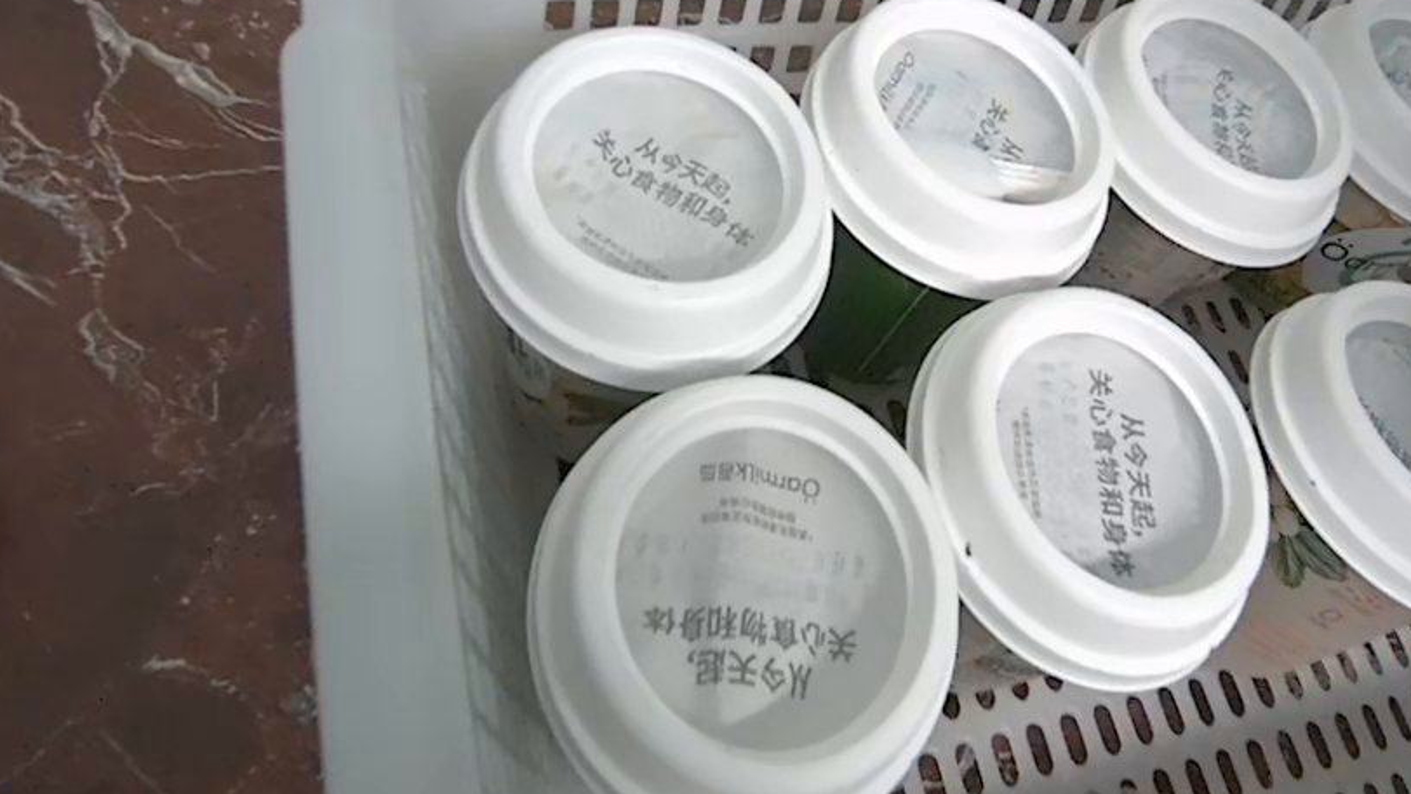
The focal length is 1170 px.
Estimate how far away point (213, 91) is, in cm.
30.1
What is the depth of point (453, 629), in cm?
15.3
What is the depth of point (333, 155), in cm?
18.1
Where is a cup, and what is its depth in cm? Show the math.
Position in the image: (740, 591)
Opposite edges: (529, 618), (957, 618)
Size in pixels = 957 - 529 = 428 px
Physical size ≈ 6.8 cm
Distance from the camera = focal length × physical size / size in pixels = 1170 × 6.8 / 428 = 18.6 cm
